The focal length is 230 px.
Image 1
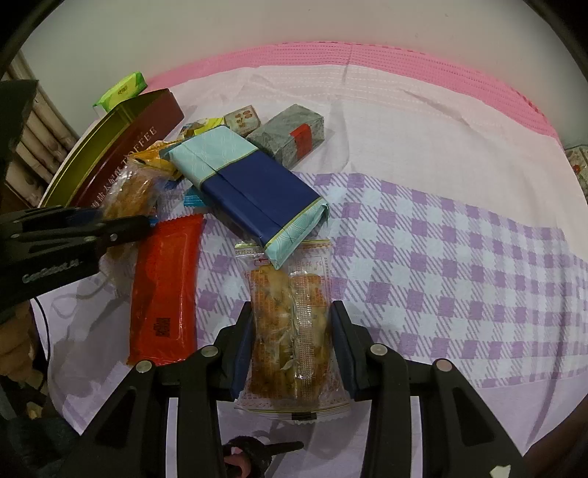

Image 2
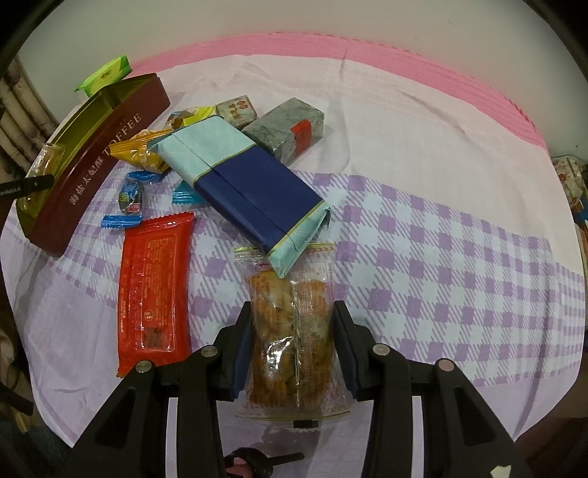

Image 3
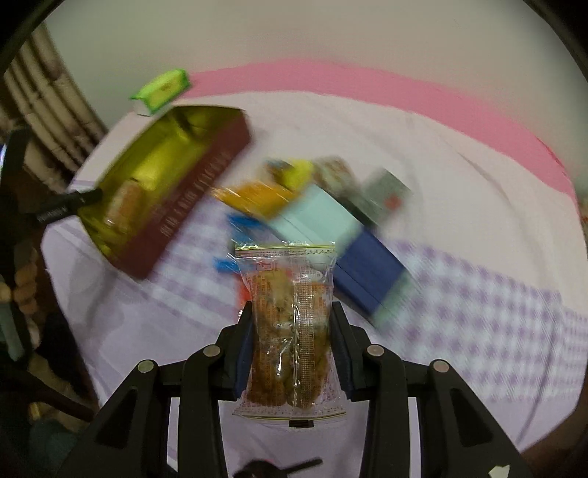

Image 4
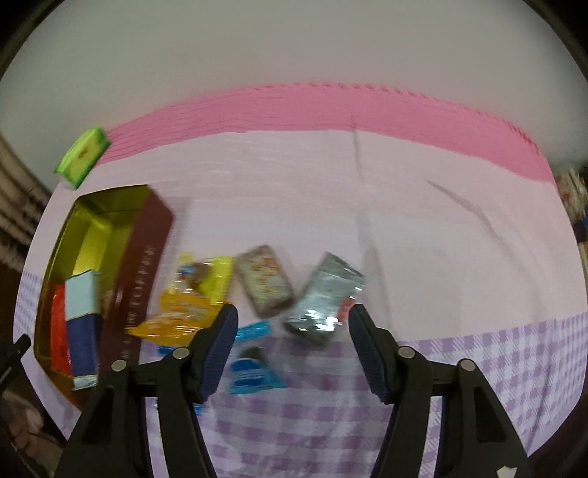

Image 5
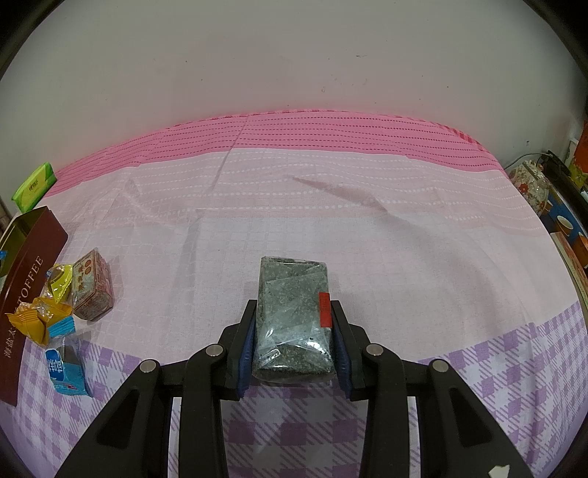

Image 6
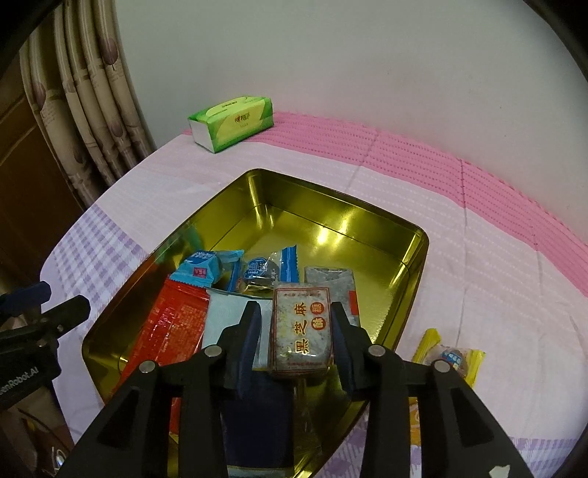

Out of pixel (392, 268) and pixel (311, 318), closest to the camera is pixel (311, 318).
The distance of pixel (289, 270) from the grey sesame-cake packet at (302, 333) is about 7.8 cm.
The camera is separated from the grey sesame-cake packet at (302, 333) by 10.1 cm.
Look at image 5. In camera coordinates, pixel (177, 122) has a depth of 34.7 cm.
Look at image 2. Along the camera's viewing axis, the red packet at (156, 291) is 10.6 cm out.
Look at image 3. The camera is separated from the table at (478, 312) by 15.2 cm.
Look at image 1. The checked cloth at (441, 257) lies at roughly 11.0 cm from the camera.
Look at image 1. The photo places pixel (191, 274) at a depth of 12.2 cm.
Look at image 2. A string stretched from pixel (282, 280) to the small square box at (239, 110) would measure 12.4 cm.
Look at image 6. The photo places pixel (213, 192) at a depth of 27.5 cm.
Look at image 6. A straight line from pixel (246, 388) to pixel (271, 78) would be 52.3 cm long.
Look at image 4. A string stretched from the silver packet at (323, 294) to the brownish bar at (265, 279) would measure 4.3 cm.
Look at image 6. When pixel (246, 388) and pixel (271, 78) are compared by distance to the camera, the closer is pixel (246, 388).
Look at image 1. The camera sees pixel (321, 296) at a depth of 10.5 cm.
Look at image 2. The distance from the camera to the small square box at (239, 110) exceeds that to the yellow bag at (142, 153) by 2.1 cm.
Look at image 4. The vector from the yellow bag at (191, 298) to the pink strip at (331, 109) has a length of 30.9 cm.
